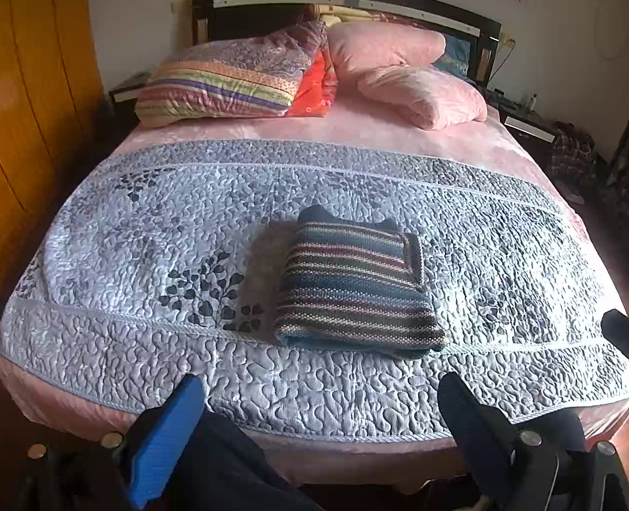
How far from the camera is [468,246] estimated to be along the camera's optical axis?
671mm

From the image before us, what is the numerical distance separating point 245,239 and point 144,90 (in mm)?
868

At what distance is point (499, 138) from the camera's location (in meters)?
1.181

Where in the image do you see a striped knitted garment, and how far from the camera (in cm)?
(353, 284), 48.4 cm

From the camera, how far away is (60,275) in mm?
537

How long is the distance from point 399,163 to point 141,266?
76.1 cm

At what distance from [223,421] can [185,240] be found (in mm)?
403

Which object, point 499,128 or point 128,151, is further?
point 499,128

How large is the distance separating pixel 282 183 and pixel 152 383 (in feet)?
1.857

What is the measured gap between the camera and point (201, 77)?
87.6 cm

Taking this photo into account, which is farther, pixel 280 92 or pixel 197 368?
pixel 280 92

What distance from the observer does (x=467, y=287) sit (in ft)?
1.950

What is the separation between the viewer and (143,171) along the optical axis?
2.649 feet

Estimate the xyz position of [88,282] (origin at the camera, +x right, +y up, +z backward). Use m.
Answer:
(-0.497, -0.045, -0.532)

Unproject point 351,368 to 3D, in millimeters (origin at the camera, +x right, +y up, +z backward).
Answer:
(61, -183, -467)

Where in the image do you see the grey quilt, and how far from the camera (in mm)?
(131, 260), 581 mm

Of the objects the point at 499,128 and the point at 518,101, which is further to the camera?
the point at 518,101

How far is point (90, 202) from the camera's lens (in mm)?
728

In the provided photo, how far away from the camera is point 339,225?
582 mm
